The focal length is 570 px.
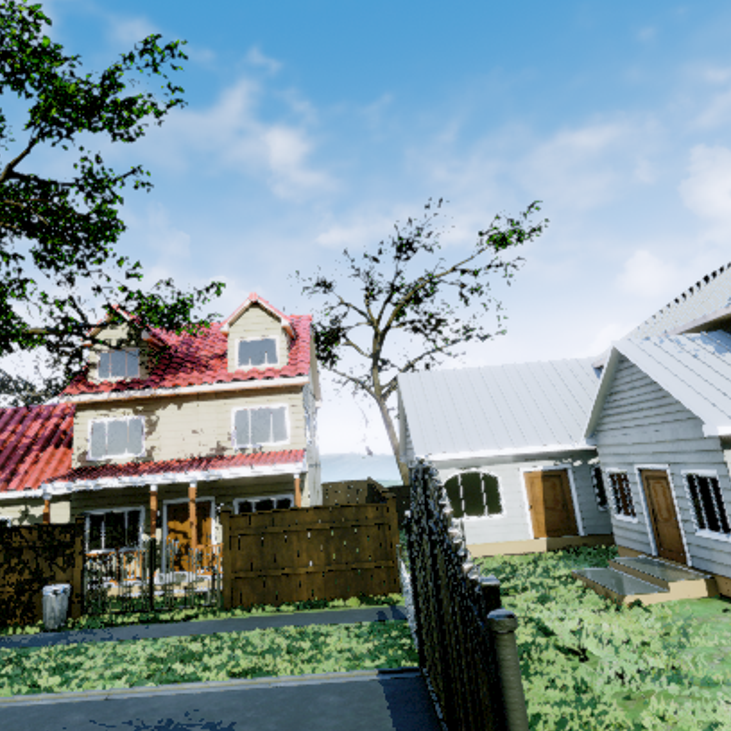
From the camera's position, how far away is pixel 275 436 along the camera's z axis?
19.9 meters

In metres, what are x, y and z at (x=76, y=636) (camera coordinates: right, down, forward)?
(-6.84, 6.28, 13.79)

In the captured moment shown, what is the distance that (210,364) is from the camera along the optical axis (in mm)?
20636

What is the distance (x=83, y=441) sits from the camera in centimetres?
1958

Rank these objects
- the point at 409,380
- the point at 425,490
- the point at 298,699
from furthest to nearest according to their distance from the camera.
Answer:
1. the point at 409,380
2. the point at 298,699
3. the point at 425,490

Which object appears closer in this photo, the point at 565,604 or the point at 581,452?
the point at 565,604

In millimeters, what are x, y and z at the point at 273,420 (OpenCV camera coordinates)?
(-3260, 1794, 19935)

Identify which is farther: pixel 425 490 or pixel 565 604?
pixel 565 604

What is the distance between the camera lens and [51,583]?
15.1 m

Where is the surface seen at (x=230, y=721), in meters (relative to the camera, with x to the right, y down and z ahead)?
(-2.05, 5.18, 8.99)

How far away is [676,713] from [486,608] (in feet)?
18.2

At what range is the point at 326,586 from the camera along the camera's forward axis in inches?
604

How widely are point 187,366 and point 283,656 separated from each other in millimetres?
11699

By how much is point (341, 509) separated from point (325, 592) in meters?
2.03

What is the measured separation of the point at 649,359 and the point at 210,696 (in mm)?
11984

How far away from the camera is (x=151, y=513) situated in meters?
17.5

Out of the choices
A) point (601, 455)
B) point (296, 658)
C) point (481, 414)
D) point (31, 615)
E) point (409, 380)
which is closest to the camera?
point (296, 658)

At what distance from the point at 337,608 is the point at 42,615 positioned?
7636 mm

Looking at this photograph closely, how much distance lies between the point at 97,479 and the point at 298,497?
6146 millimetres

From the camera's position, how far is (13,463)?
20639 millimetres

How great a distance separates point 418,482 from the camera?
8528 mm

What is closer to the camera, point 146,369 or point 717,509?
point 717,509

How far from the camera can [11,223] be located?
62.7 feet
